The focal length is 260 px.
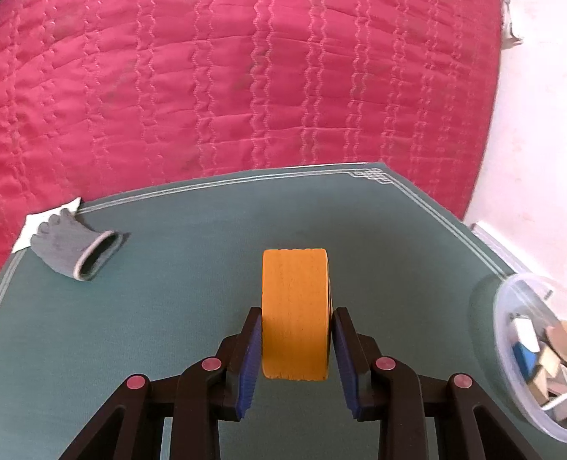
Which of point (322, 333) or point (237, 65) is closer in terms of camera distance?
point (322, 333)

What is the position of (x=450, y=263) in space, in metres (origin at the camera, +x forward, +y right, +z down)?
(0.282, 0.212, 0.040)

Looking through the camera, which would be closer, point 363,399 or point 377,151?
point 363,399

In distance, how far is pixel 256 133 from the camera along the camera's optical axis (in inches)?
17.92

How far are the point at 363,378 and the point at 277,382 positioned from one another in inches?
5.01

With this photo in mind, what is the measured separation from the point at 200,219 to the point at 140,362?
0.689ft

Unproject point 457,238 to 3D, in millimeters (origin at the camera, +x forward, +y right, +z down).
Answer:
(328, 260, 9)

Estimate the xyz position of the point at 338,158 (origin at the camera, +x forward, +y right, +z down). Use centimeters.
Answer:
(53.4, 11.6, -15.4)

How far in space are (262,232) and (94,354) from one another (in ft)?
0.78

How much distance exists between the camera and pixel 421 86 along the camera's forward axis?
486mm

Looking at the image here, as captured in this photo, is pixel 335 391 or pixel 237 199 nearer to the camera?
pixel 335 391

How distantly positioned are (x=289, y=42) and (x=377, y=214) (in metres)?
0.34

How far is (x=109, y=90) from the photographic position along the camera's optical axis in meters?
0.32

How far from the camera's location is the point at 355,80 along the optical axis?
0.45 metres

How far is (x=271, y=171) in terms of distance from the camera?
1.573 feet

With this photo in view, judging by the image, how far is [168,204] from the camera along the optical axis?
0.38 metres

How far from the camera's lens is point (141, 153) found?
1.298 feet

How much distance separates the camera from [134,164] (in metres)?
0.40

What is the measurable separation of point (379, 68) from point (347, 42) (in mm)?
92

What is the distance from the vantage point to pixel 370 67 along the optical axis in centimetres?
43.5

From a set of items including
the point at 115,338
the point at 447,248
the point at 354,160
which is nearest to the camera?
the point at 115,338

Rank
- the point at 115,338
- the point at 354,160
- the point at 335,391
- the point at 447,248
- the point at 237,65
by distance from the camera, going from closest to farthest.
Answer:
1. the point at 335,391
2. the point at 115,338
3. the point at 447,248
4. the point at 237,65
5. the point at 354,160

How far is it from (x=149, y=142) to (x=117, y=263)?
231 millimetres
